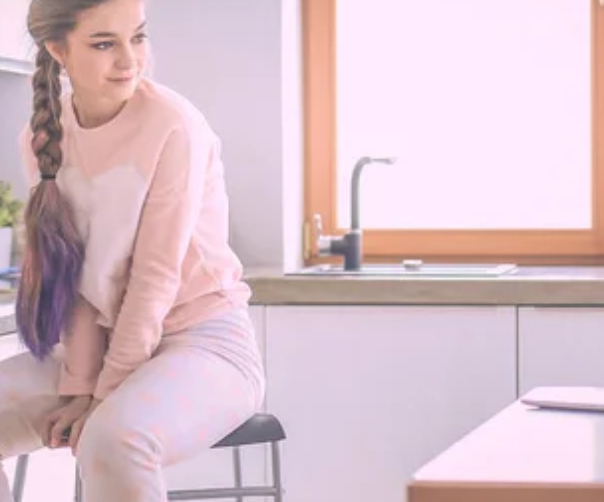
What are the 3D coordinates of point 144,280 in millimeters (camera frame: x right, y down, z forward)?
(-249, 47, 2701)

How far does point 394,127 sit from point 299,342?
837 millimetres

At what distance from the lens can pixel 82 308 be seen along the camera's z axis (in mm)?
2792

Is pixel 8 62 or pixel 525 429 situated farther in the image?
pixel 8 62

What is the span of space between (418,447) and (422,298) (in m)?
0.35

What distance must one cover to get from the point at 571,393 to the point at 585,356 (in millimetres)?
1340

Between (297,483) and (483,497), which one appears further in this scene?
(297,483)

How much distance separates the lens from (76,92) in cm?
285

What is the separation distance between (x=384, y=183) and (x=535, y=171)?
400 millimetres

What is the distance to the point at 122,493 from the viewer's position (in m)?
2.54

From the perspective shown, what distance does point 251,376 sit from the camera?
2.84 metres

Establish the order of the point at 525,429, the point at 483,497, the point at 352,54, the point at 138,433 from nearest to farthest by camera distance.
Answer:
1. the point at 483,497
2. the point at 525,429
3. the point at 138,433
4. the point at 352,54

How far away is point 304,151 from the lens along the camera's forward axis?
14.9 feet

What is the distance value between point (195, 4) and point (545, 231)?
1.08 m

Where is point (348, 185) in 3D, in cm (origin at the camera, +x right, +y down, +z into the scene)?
(13, -18, 456)

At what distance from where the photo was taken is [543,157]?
14.6 feet

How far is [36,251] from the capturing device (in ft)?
9.00

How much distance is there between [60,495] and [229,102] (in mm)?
1244

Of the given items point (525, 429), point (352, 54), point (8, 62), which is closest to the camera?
point (525, 429)

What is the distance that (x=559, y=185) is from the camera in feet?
14.6

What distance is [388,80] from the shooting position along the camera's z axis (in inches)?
178

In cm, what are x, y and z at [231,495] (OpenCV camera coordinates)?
(-13, 43, 303)

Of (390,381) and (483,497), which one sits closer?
(483,497)
